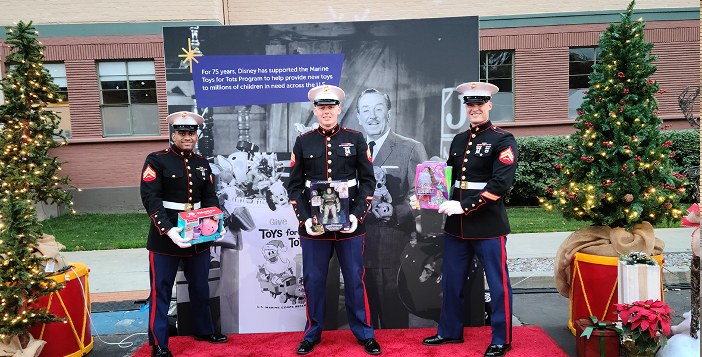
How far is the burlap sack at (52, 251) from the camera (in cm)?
381.1
